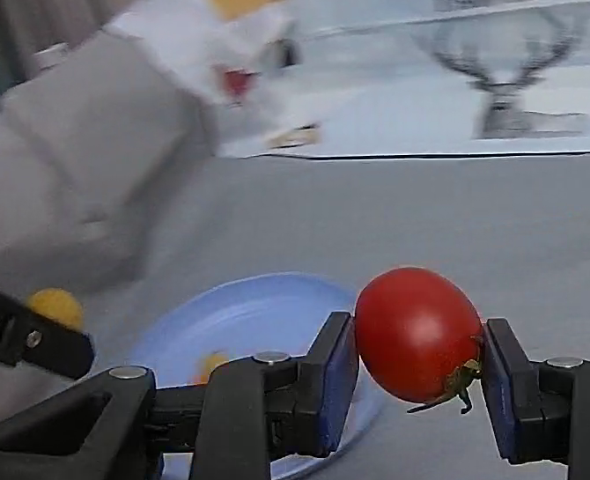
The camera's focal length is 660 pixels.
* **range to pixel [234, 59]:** 74 centimetres.
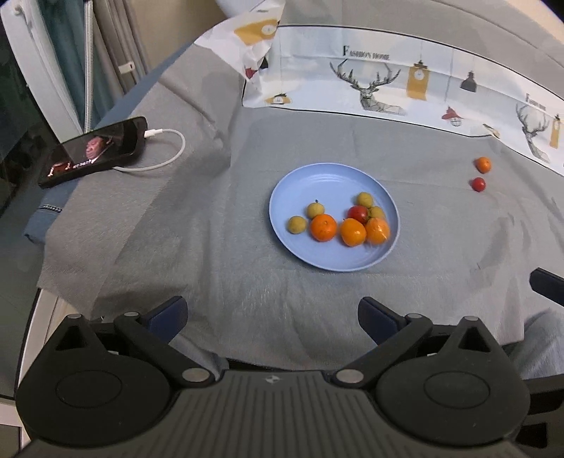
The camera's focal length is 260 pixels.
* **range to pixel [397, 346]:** 7 centimetres.
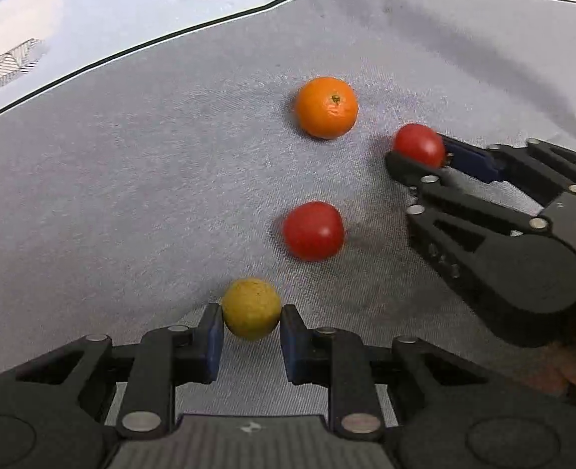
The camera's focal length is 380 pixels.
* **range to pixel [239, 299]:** 14 centimetres.
